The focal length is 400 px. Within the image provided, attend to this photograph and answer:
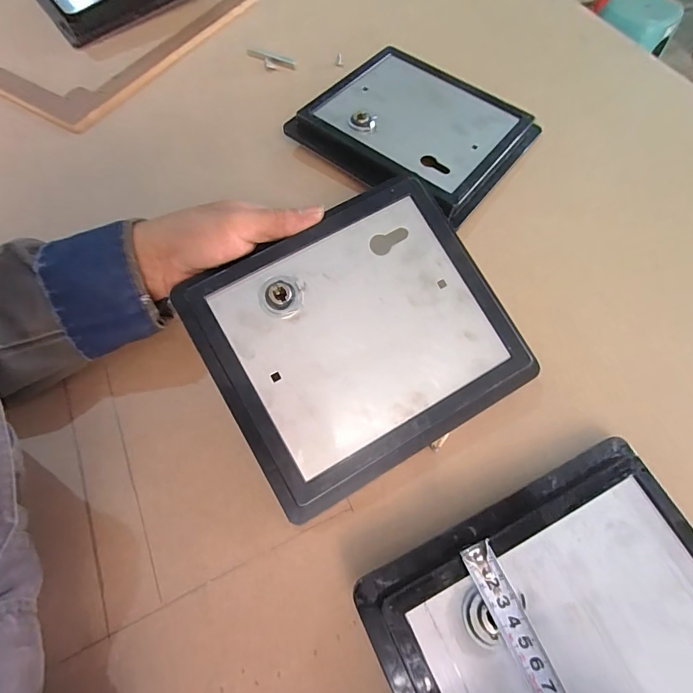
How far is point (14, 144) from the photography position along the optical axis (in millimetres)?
475

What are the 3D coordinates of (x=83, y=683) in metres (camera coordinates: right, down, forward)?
(-0.162, 0.208, 0.245)

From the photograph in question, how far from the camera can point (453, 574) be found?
23.1cm

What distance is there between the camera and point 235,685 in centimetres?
24.1

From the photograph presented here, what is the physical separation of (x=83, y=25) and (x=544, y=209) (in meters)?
0.651

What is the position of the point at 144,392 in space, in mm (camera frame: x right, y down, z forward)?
(-165, 37, 324)

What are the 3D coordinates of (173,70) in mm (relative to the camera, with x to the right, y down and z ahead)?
(-221, -353, 507)

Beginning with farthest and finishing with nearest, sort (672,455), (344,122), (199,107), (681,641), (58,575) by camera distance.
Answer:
1. (199,107)
2. (344,122)
3. (672,455)
4. (58,575)
5. (681,641)

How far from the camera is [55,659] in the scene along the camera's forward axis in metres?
0.248

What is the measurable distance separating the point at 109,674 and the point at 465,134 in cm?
53.7

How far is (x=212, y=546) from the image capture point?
0.899ft

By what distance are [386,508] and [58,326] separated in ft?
0.892

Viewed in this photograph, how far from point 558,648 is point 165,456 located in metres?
0.281

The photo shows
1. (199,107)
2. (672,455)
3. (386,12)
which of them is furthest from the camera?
(386,12)

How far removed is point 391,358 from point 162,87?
0.463m

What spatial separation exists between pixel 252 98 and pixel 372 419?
44.2 cm

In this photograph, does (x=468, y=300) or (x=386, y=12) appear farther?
(x=386, y=12)

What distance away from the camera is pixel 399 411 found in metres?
0.279

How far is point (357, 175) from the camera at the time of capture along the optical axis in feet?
1.347

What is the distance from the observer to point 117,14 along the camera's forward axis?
544 millimetres

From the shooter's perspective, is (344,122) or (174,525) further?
(344,122)

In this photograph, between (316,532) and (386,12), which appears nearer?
(316,532)

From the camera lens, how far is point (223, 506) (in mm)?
285
